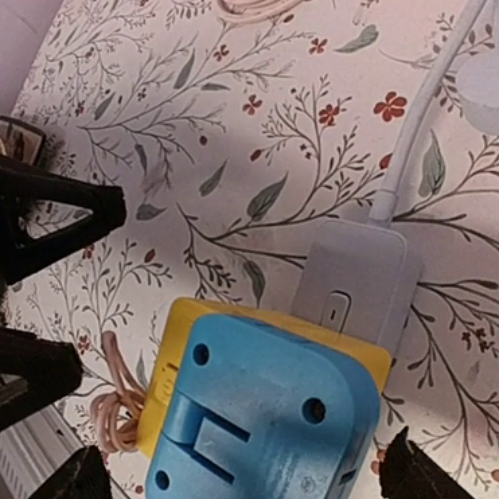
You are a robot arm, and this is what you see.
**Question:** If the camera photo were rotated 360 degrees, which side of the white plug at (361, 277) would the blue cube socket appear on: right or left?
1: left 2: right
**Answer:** 1

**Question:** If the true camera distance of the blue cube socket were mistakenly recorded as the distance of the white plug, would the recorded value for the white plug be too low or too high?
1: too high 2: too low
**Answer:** 2

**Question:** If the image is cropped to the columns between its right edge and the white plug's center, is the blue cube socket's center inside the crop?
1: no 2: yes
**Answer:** 1

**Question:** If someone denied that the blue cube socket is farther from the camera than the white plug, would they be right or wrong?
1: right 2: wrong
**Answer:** 1

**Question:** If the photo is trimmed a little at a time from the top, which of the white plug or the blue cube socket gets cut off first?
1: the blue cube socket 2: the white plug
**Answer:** 2

